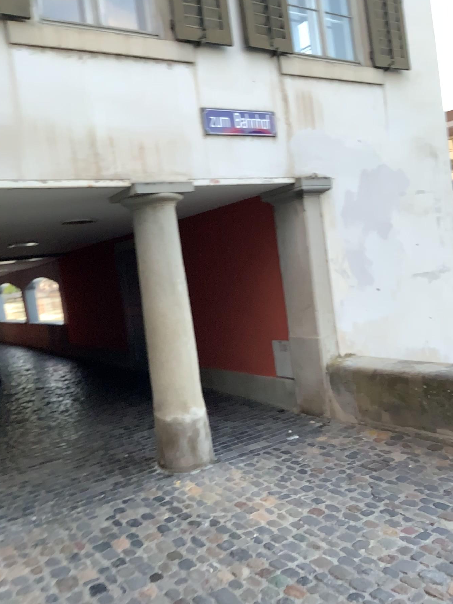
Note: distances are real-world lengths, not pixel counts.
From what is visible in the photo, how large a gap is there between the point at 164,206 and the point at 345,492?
7.91 feet

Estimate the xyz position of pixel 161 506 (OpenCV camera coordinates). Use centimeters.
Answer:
(-43, 135, 358)

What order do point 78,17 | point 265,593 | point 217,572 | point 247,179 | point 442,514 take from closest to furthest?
point 265,593
point 217,572
point 442,514
point 78,17
point 247,179

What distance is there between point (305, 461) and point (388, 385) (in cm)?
99

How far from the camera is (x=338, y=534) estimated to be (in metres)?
2.99

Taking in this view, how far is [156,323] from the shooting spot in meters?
4.14

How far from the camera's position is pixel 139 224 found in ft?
13.7

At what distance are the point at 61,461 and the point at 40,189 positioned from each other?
2.37 m

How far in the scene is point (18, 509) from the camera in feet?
12.6

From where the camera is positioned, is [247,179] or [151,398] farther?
[247,179]

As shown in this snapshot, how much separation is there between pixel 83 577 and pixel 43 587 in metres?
0.20

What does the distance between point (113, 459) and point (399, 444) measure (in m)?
2.32

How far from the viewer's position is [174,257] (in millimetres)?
4198

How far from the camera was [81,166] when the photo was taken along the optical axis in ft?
12.4

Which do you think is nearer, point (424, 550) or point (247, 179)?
point (424, 550)

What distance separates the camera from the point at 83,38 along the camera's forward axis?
3.79 m

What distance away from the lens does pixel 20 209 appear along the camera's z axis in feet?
14.1

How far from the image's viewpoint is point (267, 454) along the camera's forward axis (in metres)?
4.34

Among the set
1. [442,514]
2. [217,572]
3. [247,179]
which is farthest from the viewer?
[247,179]

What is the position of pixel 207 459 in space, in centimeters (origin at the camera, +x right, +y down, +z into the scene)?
(-15, 124, 426)

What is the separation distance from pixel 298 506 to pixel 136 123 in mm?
2901

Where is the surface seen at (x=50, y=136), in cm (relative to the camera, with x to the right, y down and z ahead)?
(-119, -112, 366)

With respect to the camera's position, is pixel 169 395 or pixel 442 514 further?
pixel 169 395
